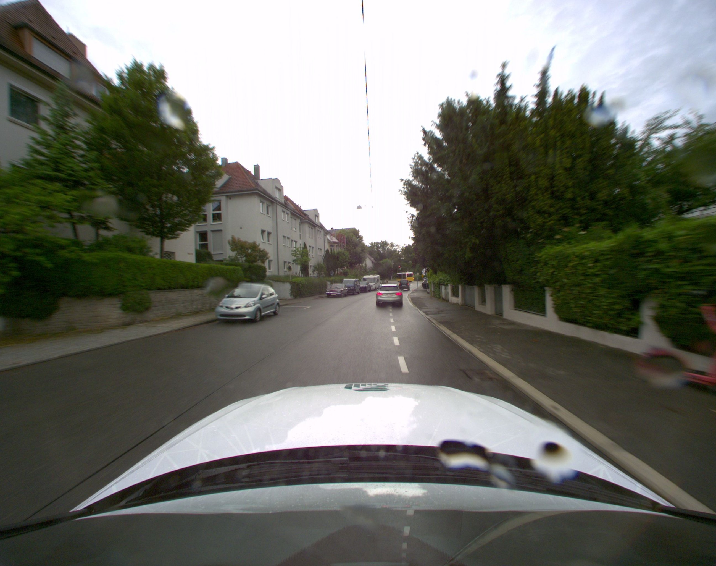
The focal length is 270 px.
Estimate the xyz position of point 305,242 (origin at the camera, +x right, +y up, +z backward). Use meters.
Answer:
(-8.21, 5.40, -38.00)

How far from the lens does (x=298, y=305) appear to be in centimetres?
1820

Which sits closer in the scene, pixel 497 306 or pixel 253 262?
pixel 497 306

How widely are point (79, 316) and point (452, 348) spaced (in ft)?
39.1

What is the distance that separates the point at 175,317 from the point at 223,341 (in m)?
5.66

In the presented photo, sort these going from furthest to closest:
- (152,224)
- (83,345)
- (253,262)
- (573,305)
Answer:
(253,262), (152,224), (83,345), (573,305)

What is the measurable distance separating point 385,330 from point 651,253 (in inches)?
245

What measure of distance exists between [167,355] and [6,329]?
7.58m

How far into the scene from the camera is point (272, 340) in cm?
742

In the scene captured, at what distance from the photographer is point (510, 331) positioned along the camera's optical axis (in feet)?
24.7

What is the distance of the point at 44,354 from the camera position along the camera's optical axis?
5.77 metres

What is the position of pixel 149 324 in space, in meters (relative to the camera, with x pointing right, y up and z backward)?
(-7.67, -1.51, -9.60)

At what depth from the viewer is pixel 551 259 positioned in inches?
270

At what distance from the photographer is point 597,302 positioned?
5434 mm

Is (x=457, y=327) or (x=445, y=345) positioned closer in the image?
(x=445, y=345)

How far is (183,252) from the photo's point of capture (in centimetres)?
1626

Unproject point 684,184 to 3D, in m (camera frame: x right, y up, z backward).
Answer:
(9.06, 2.69, -7.54)

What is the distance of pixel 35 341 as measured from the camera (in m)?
7.19

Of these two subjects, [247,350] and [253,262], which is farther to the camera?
[253,262]

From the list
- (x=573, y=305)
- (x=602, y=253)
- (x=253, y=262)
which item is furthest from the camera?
(x=253, y=262)

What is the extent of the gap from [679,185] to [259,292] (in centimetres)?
1438

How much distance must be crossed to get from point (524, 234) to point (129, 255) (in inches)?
522

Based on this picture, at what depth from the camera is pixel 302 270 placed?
31.6m
